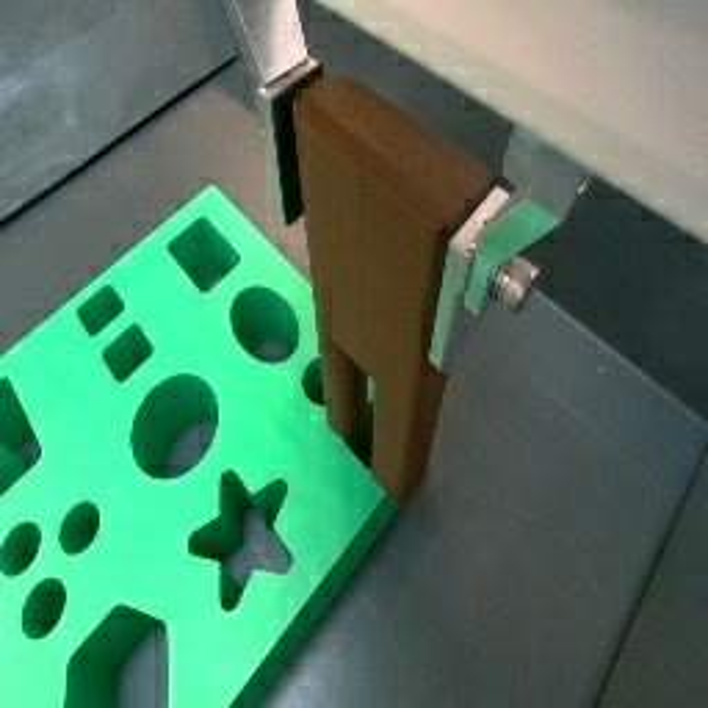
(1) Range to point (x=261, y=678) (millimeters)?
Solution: 216 millimeters.
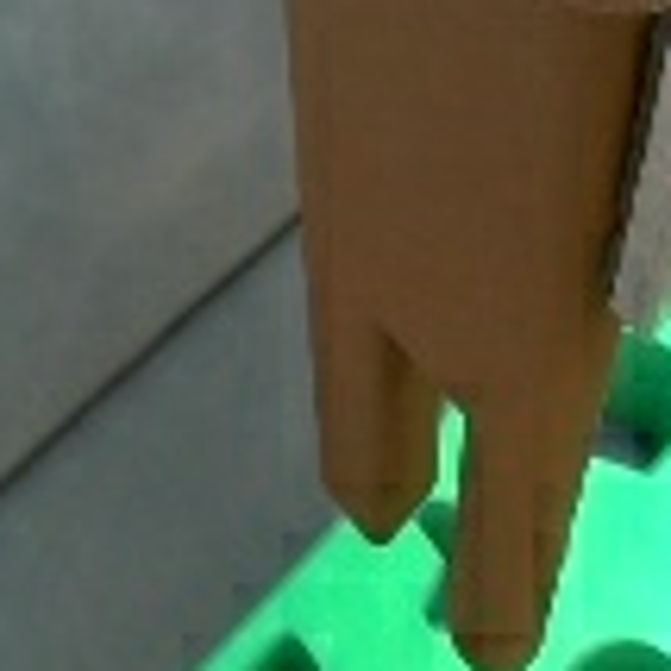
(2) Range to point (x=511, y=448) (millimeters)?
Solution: 174 millimeters.
